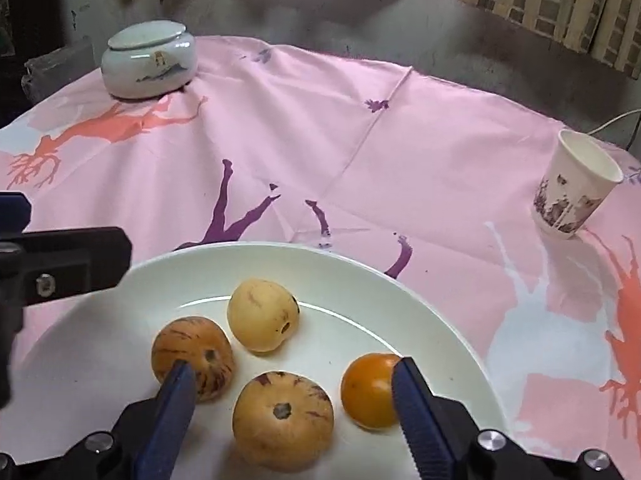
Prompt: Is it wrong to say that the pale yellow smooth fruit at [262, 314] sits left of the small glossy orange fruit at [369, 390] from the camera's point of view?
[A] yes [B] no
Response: B

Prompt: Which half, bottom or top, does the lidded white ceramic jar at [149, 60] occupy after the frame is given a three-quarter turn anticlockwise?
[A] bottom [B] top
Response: B

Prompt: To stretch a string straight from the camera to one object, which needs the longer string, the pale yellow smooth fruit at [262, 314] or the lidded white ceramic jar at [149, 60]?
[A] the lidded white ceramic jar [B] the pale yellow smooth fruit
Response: A

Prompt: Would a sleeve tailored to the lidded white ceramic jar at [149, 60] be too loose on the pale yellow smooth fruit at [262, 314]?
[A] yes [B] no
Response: A

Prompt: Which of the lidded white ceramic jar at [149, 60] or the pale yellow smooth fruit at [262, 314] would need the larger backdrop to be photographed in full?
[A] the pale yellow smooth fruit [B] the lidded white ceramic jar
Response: B

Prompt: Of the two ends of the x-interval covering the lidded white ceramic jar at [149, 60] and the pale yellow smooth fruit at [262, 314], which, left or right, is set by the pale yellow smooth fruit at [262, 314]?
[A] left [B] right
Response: B

